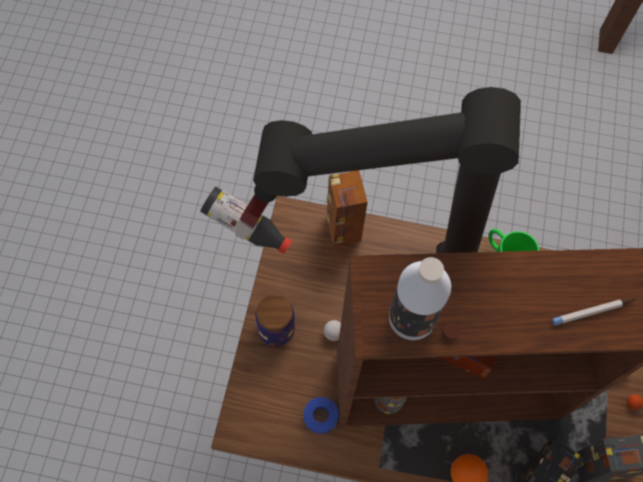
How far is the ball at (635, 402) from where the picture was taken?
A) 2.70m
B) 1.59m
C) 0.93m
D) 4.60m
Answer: B
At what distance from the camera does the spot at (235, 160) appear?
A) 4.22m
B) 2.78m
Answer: B
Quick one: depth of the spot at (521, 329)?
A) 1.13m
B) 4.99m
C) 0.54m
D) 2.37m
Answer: A
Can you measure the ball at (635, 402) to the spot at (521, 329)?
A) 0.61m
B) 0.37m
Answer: A
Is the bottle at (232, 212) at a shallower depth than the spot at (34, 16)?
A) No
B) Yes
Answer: B
